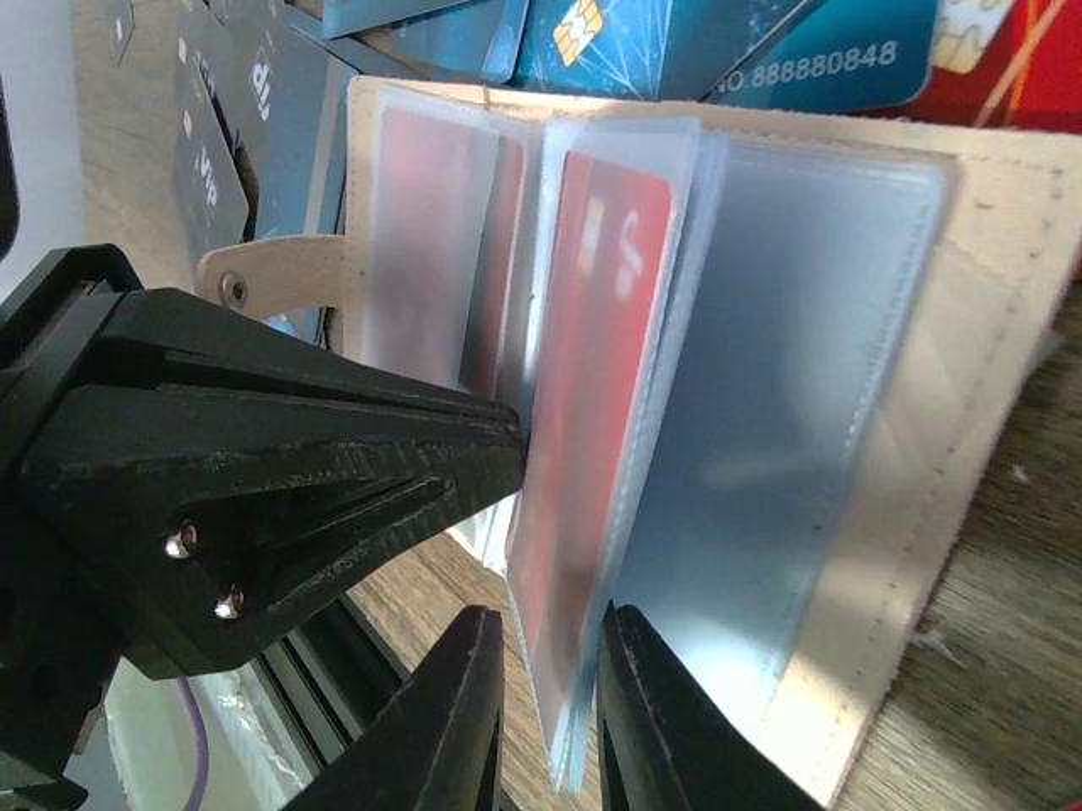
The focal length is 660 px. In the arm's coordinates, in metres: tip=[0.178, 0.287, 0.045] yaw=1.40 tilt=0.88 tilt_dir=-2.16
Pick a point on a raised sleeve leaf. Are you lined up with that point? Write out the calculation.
Raised sleeve leaf: pixel (592, 406)
Spot straight below the gripper: (592, 625)
Offset right in the picture ≈ -0.005 m
Offset up in the picture ≈ 0.033 m
Picture right, in the arm's axes = (cos(yaw), sin(yaw)) = (cos(1.40), sin(1.40)) = (0.170, 0.985)
Picture up, in the arm's axes = (-sin(yaw), cos(yaw)) = (-0.985, 0.170)
Move = offset right * picture right + offset up * picture up = -0.005 * (0.170, 0.985) + 0.033 * (-0.985, 0.170) = (-0.033, 0.001) m
New position = tip + move = (0.178, 0.287) + (-0.033, 0.001) = (0.145, 0.288) m
Distance to move = sqrt((-0.033)^2 + 0.001^2) = 0.033 m
Lined up (within 0.02 m)? 0.033 >= 0.02, so no
